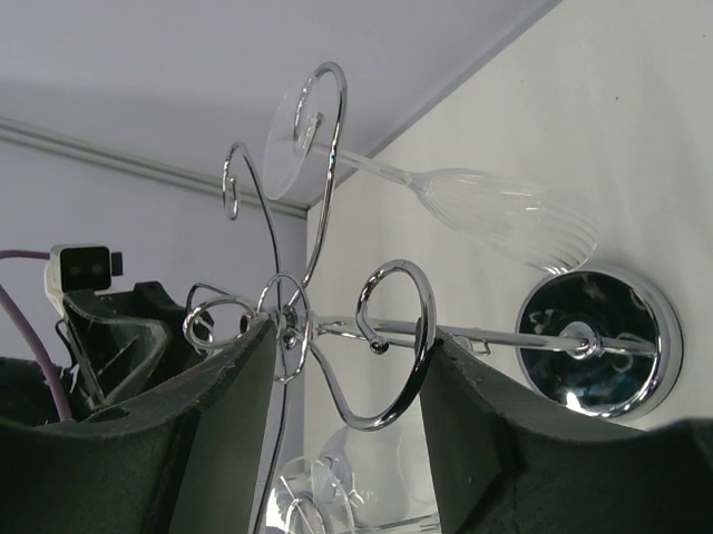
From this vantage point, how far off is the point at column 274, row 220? about 40.0 in
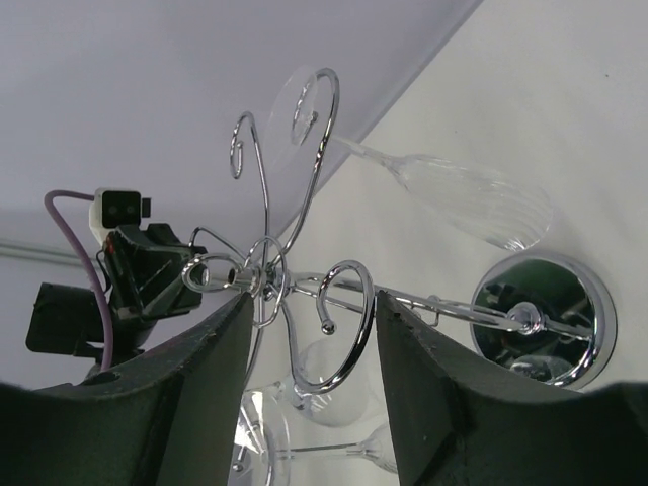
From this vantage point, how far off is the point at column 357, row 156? about 30.0 in
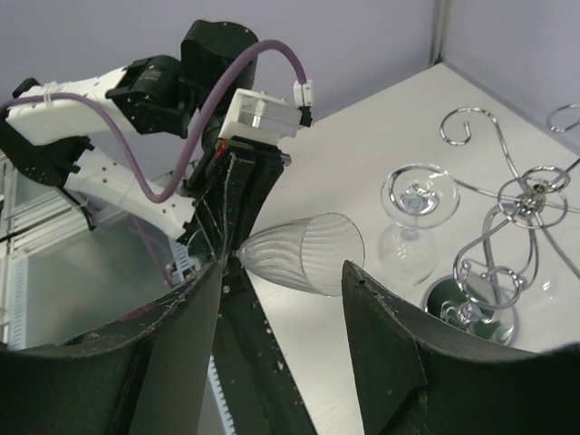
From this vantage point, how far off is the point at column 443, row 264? about 25.3 in
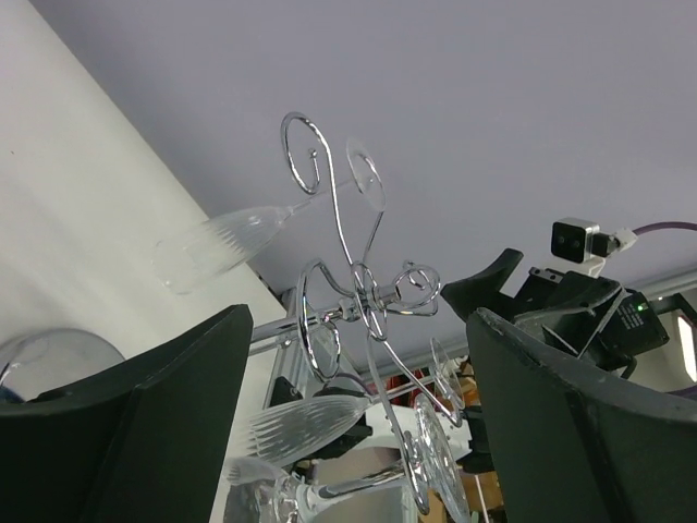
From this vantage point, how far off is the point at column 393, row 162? about 27.2 in
